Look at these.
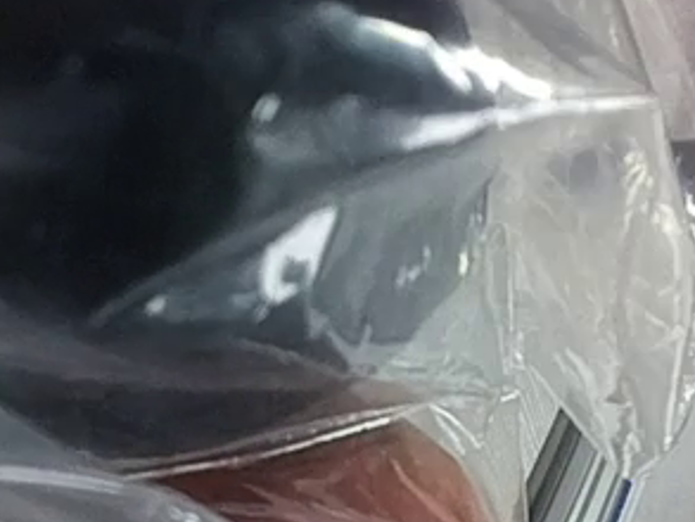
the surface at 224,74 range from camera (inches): 5.4
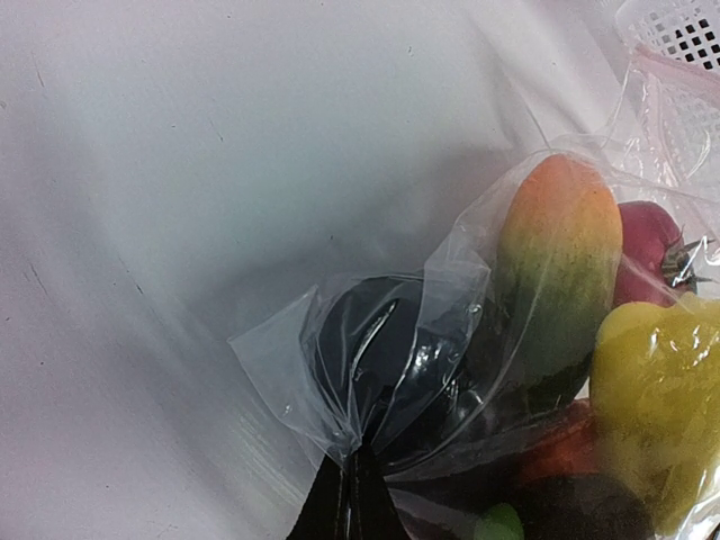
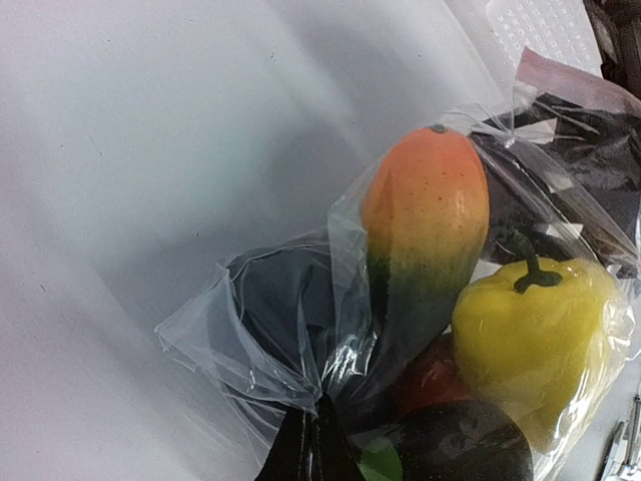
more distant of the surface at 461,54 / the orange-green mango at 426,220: surface at 461,54
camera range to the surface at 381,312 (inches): 4.7
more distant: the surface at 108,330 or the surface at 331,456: surface at 108,330
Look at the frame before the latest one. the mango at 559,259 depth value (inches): 5.3
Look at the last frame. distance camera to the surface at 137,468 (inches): 5.3
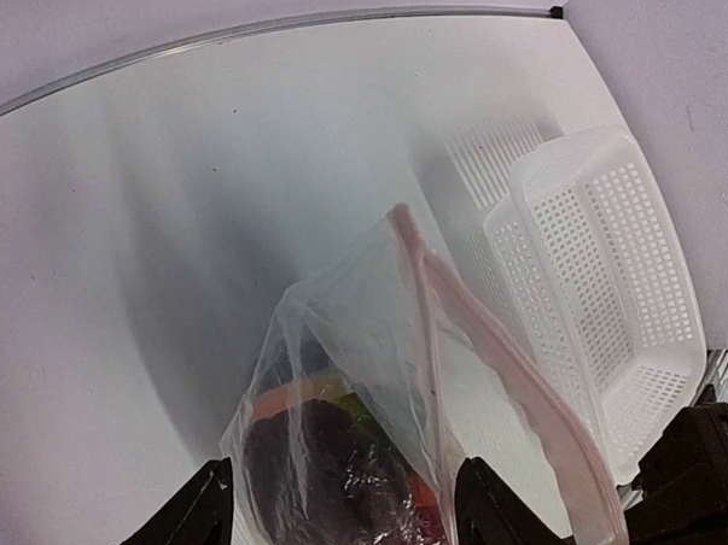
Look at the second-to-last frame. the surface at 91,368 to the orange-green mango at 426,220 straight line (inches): 6.5
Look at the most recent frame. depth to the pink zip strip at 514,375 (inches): 16.6
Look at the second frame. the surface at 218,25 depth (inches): 5.7
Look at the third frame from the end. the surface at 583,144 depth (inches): 8.5
